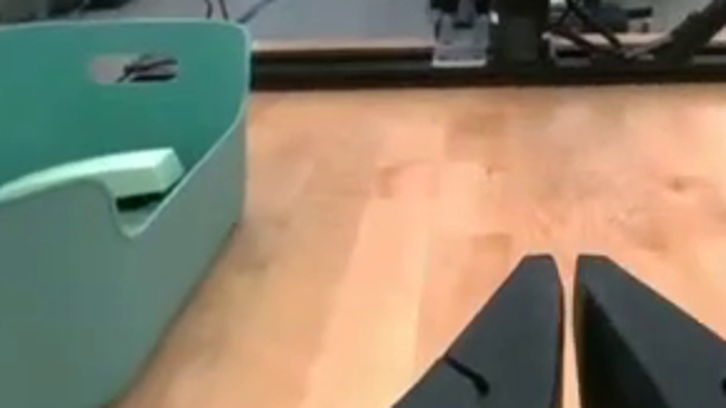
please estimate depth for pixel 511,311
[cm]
8.6 centimeters
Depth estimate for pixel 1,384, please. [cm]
34.7 centimeters
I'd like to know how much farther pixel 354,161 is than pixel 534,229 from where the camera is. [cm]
12.0 centimeters
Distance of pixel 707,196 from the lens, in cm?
50.4 centimeters
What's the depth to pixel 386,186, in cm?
56.0 centimeters
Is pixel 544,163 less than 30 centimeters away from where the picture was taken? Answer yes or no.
No
